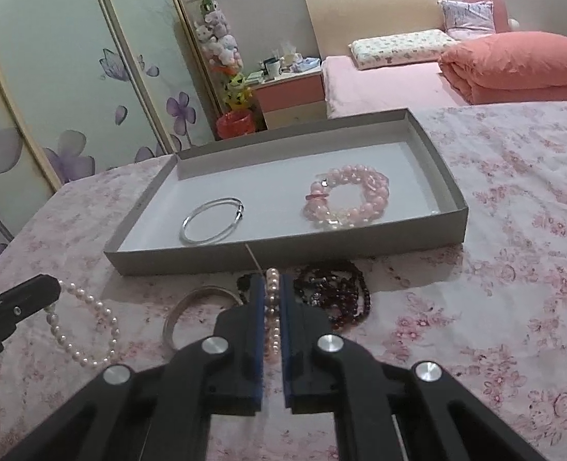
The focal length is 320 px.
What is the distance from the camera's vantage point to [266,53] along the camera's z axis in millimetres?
2045

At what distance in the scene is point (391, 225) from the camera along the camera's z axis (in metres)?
0.214

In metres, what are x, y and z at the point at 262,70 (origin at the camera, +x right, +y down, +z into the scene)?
(-0.143, -1.155, 2.086)

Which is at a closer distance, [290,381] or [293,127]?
[290,381]

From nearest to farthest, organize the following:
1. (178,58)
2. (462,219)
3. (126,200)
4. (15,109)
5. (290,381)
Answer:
(290,381), (462,219), (126,200), (15,109), (178,58)

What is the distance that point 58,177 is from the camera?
942 mm

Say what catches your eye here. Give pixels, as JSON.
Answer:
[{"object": "pink pearls", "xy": [271, 313]}]

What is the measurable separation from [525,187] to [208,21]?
212.3cm

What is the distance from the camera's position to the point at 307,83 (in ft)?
6.032

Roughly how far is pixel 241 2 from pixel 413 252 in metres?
2.278

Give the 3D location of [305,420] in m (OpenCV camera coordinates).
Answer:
(0.013, 0.110, 0.159)

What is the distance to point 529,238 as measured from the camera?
0.200 meters

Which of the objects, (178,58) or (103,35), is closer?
(103,35)

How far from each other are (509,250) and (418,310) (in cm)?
9.2

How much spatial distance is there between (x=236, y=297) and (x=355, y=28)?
2.150m

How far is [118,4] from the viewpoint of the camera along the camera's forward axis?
1.191 m

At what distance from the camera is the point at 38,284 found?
156 millimetres

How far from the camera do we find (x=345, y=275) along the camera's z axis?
0.235 metres
